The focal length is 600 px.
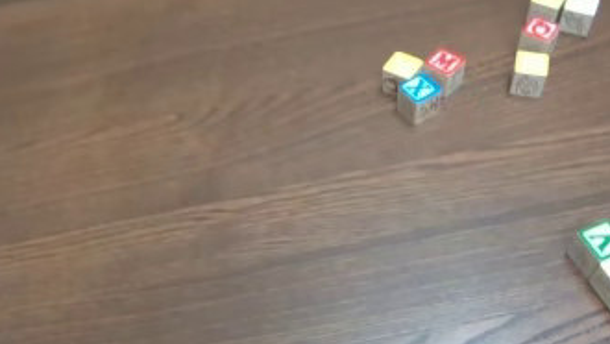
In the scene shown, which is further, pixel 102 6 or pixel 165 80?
pixel 102 6

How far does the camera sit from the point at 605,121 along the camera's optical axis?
56.1 cm

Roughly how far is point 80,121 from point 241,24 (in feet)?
0.683

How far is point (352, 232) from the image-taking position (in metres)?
0.509

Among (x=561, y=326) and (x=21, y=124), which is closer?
(x=561, y=326)

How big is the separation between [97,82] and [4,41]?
0.489 feet

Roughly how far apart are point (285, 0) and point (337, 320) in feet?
1.332

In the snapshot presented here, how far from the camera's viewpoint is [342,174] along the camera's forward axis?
54.7 cm

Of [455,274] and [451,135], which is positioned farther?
[451,135]

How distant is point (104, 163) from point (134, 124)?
54 millimetres

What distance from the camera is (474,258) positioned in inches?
19.00

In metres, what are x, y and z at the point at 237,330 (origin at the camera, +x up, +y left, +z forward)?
(-0.123, 0.052, 0.460)

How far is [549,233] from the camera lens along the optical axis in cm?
49.2

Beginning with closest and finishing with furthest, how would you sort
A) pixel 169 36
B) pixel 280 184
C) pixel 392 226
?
pixel 392 226, pixel 280 184, pixel 169 36

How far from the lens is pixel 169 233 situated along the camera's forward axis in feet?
1.709

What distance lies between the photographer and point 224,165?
564 millimetres

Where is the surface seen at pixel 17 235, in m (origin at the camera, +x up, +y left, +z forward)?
(-0.057, 0.255, 0.531)

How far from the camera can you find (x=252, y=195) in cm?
54.1

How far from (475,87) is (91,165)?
1.257 ft

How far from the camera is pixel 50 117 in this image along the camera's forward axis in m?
0.621

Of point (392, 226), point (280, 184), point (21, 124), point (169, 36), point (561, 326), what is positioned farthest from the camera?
point (169, 36)

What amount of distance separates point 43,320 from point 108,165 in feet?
0.529

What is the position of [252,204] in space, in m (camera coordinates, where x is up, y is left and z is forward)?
(-0.029, 0.047, 0.533)
